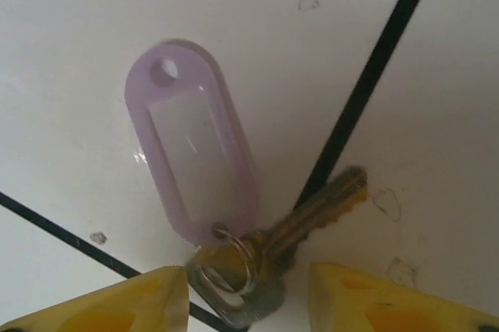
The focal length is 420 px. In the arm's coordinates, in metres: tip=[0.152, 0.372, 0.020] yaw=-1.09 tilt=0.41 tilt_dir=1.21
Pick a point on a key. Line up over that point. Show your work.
Key: pixel (237, 277)
Going straight down, the gripper lands at: (256, 268)
Offset right in the picture ≈ -0.005 m
Offset up in the picture ≈ -0.003 m
Picture right, in the arm's axes = (cos(yaw), sin(yaw)) = (cos(-1.09), sin(-1.09)) = (0.462, -0.887)
Picture up, in the arm's axes = (-sin(yaw), cos(yaw)) = (0.887, 0.462)
Move = offset right × picture right + offset up × picture up = -0.005 × (0.462, -0.887) + (-0.003) × (0.887, 0.462) = (-0.005, 0.003) m
New position = tip + move = (0.152, 0.372) + (-0.005, 0.003) = (0.147, 0.375) m
Distance to move = √((-0.005)² + 0.003²) = 0.006 m
Lined up before moving (within 0.02 m)? 0.006 < 0.02, so yes
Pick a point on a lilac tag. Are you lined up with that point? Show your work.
Lilac tag: pixel (177, 96)
Going straight down, the gripper lands at: (256, 268)
Offset right in the picture ≈ -0.018 m
Offset up in the picture ≈ 0.042 m
Picture right, in the arm's axes = (cos(yaw), sin(yaw)) = (cos(-1.09), sin(-1.09)) = (0.462, -0.887)
Picture up, in the arm's axes = (-sin(yaw), cos(yaw)) = (0.887, 0.462)
Move = offset right × picture right + offset up × picture up = -0.018 × (0.462, -0.887) + 0.042 × (0.887, 0.462) = (0.029, 0.035) m
New position = tip + move = (0.152, 0.372) + (0.029, 0.035) = (0.181, 0.407) m
Distance to move = √(0.029² + 0.035²) = 0.045 m
Lined up (within 0.02 m)? 0.045 ≥ 0.02, so no
